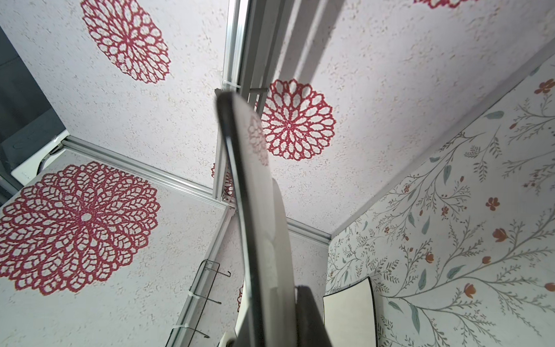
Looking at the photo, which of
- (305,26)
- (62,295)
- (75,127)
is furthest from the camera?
(75,127)

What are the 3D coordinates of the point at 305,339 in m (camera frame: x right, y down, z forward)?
(0.008, 0.046, 0.065)

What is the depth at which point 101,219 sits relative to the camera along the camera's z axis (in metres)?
0.67

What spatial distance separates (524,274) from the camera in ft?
0.74

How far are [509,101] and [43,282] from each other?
99.8cm

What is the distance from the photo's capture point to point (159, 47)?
0.45m

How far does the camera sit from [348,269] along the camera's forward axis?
57.6 cm

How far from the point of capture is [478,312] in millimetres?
254

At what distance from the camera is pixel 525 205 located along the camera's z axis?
24.4 cm

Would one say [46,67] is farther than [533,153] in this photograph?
Yes

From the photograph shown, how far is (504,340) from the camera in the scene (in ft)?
0.73

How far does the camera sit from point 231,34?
1.189 feet

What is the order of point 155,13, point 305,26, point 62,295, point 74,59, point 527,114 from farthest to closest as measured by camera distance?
point 62,295 → point 74,59 → point 155,13 → point 305,26 → point 527,114

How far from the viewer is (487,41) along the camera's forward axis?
31.8cm

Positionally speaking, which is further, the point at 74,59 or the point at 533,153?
the point at 74,59

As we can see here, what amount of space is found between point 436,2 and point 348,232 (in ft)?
1.69

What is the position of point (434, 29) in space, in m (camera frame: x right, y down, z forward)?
(0.237, -0.203, 0.325)

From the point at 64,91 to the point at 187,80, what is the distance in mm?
387

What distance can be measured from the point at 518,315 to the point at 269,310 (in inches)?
12.31

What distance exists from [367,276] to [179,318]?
475 millimetres

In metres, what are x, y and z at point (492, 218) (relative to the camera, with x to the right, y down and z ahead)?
(0.276, 0.054, 0.274)

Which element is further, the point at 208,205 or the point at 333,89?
the point at 208,205

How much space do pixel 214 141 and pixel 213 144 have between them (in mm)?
10
